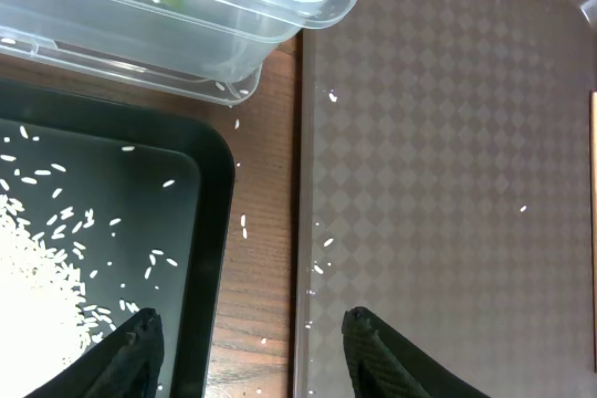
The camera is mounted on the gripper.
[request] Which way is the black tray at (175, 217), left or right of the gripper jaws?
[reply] left
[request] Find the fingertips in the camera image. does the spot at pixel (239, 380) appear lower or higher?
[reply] lower
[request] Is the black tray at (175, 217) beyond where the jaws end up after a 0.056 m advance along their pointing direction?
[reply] yes
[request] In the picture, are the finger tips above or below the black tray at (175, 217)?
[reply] below
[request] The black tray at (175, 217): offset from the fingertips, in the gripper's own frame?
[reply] 0.042 m left / 0.027 m down / 0.109 m forward
